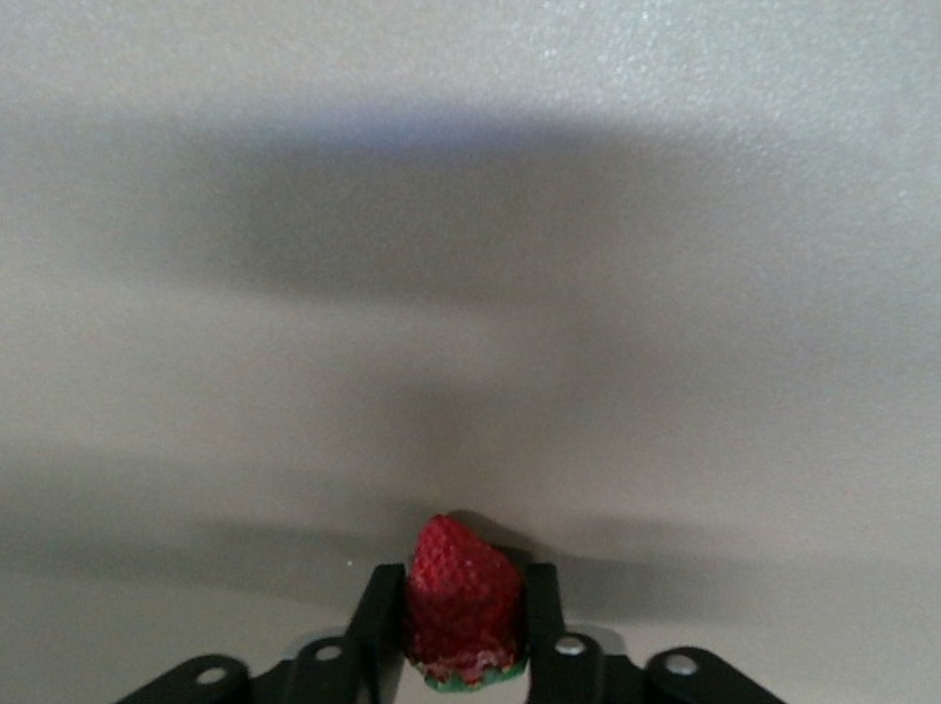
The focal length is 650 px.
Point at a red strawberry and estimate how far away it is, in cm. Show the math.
Position in the image: (465, 644)
Opposite edges: (464, 528), (464, 688)
Size in the image = 688 − 528 = 160 px
Real size ≈ 3.3 cm
Distance = focal length × real size / size in the image = 650 × 3.3 / 160 = 13.4 cm
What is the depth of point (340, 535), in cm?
15.2
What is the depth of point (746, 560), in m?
0.145
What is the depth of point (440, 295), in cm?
13.0
